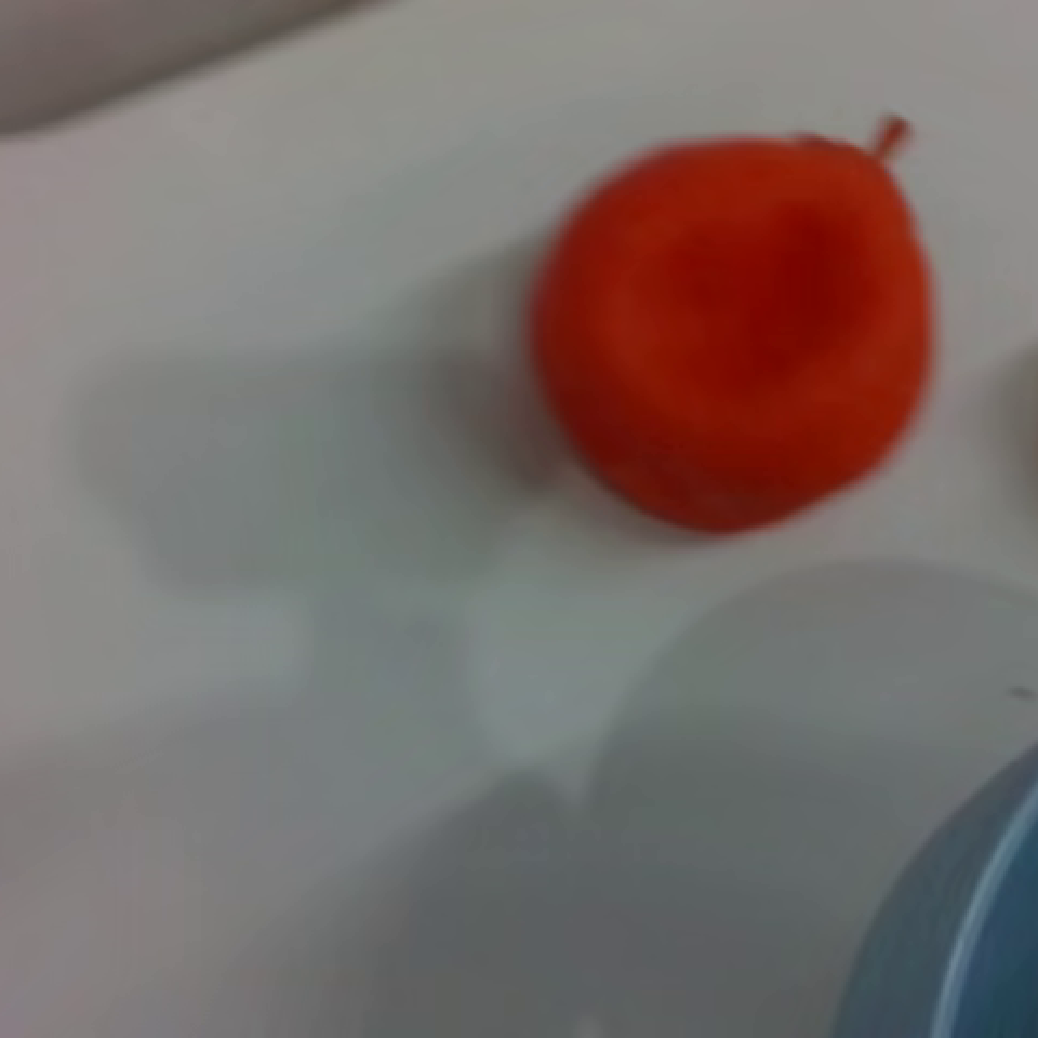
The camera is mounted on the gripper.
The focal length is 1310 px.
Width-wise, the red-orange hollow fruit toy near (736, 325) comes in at 7.8 centimetres.
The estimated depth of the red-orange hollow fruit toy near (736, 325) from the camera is 25.5 centimetres.
